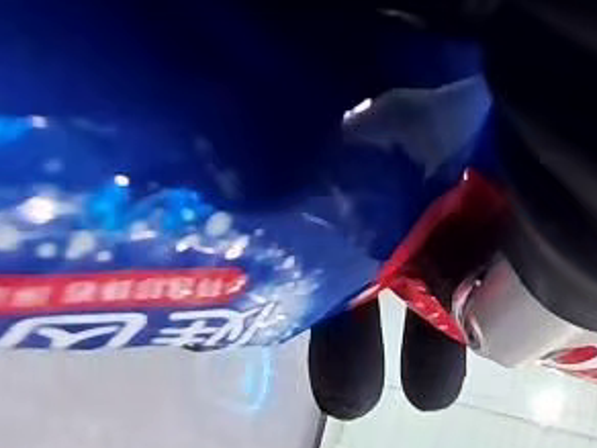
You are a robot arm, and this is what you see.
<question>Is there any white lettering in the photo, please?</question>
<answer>Yes, there is white lettering in the photo.</answer>
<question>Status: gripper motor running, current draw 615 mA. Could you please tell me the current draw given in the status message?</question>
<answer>It is 615 mA.</answer>
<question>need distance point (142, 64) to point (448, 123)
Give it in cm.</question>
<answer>4.3cm</answer>
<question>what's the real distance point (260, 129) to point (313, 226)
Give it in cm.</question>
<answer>1.5cm</answer>
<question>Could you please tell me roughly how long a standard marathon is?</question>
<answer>About 42.2 kilometres.</answer>
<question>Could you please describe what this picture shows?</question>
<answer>A shiny blue package with white lettering and a red band fills much of the close-up view, with two dark rounded gripper fingers below it and a silver and red object at the right, above a pale floor.</answer>
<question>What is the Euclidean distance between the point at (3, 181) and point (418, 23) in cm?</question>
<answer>5.3cm</answer>
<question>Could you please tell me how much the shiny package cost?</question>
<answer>I'm sorry, but the photo doesn't show what the package cost.</answer>
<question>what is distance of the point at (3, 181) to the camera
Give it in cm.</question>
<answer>6.5cm</answer>
